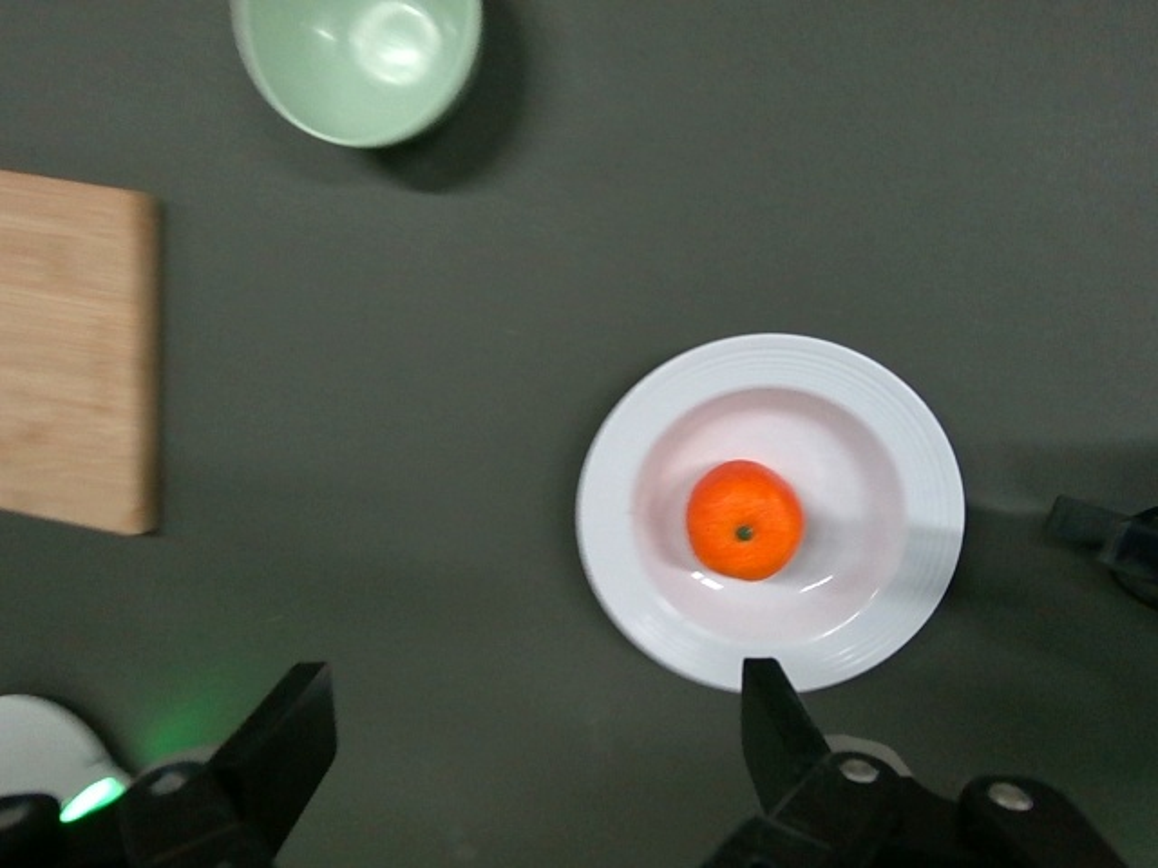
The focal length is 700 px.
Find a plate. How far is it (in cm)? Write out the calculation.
Position in the image: (798, 405)
Opposite edges: (578, 512), (963, 512)
Apparent size = 963 - 578 = 385 px
True size ≈ 22.2 cm
Depth = focal length * true size / apparent size = 700 * 22.2 / 385 = 40.4 cm
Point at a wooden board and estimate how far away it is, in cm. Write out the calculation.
Position in the image: (78, 243)
Opposite edges: (78, 183), (78, 523)
Apparent size = 523 - 183 = 340 px
True size ≈ 23.8 cm
Depth = focal length * true size / apparent size = 700 * 23.8 / 340 = 49.0 cm
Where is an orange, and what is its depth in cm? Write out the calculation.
Position in the image: (746, 516)
Opposite edges: (701, 479), (786, 564)
Apparent size = sqrt((786 - 701)^2 + (564 - 479)^2) = 120 px
True size ≈ 6.7 cm
Depth = focal length * true size / apparent size = 700 * 6.7 / 120 = 39.1 cm
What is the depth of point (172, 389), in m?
0.489
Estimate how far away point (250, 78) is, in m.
0.438
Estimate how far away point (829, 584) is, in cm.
43.2
